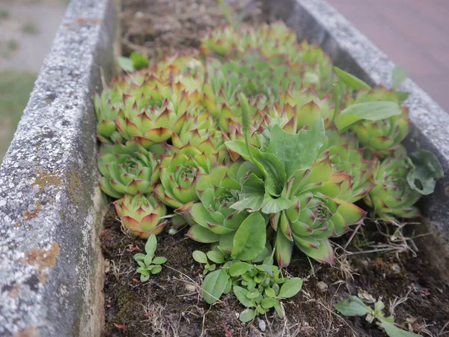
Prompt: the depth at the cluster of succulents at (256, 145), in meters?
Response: 0.495

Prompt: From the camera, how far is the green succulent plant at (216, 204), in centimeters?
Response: 48.2

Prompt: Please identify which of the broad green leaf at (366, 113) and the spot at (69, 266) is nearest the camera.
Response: spot at (69, 266)

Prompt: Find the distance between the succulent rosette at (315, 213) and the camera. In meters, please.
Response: 0.469

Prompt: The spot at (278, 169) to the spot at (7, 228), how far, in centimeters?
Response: 22.7

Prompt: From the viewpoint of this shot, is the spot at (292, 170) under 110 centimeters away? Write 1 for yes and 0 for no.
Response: 1

